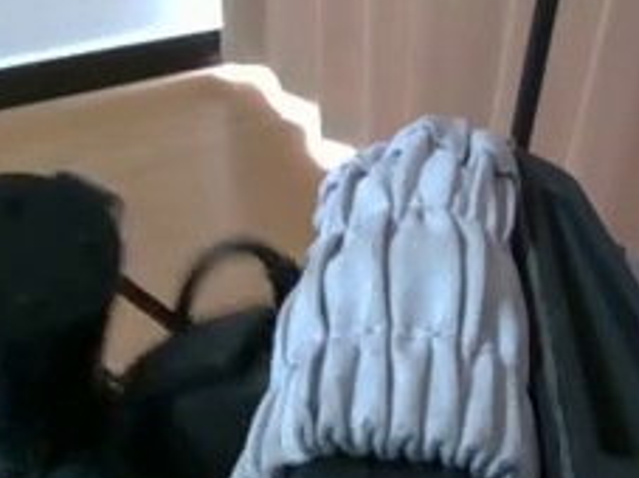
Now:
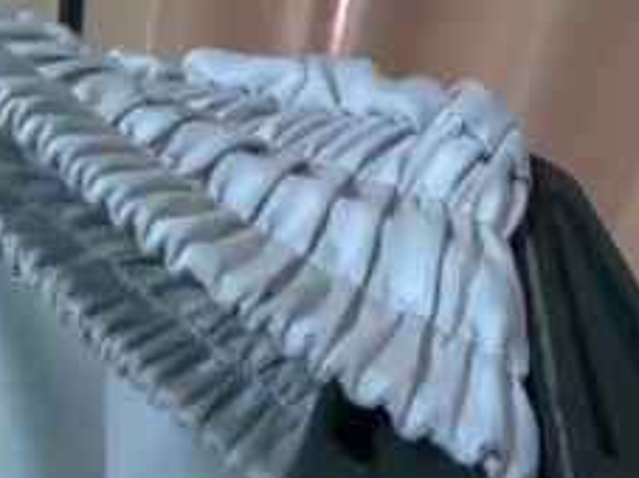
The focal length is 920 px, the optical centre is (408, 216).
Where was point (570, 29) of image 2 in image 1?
out of view
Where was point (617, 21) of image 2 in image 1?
out of view
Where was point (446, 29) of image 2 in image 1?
out of view
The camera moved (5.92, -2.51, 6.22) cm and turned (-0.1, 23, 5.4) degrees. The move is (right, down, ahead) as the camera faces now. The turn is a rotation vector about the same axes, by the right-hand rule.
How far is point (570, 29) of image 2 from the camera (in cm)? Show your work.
Same point in image 1: out of view, so can't triangulate
Estimated depth ≈ 70.4 cm
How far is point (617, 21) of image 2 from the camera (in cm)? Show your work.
Same point in image 1: out of view, so can't triangulate
Estimated depth ≈ 67.8 cm
